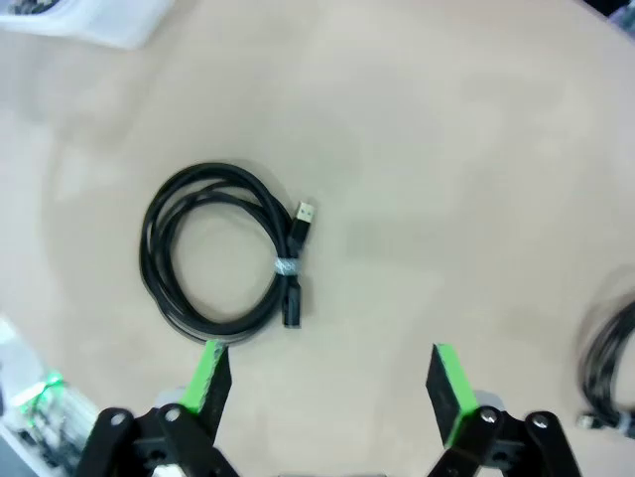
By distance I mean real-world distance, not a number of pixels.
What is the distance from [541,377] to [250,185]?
0.283 m

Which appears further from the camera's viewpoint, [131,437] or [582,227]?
[582,227]

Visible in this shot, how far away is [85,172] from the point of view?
0.297 m

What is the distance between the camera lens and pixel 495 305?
248mm

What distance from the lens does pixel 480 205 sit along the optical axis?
244 millimetres

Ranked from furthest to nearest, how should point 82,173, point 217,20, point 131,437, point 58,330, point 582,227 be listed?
1. point 58,330
2. point 82,173
3. point 217,20
4. point 582,227
5. point 131,437

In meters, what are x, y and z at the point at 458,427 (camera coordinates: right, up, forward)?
(0.042, -0.054, 0.092)

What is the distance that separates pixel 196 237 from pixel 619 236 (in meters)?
0.357

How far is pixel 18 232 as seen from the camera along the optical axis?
322 millimetres

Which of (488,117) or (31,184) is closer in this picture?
(488,117)

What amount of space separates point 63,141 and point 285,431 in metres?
0.363

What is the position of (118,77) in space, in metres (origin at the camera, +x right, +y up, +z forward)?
(-0.194, 0.164, 0.283)

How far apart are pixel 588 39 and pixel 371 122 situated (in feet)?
0.737

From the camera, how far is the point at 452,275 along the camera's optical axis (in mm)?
252

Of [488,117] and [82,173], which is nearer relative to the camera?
[488,117]

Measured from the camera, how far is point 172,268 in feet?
0.936

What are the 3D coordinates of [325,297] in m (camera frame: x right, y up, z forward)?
(0.006, -0.039, 0.268)

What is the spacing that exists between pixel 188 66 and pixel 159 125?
0.058 meters

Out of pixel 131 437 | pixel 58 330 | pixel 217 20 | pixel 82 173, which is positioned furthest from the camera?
pixel 58 330

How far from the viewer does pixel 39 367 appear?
490 mm

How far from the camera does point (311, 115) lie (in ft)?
0.848

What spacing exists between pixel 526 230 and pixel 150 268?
0.989 feet

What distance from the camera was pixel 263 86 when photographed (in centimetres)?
26.2
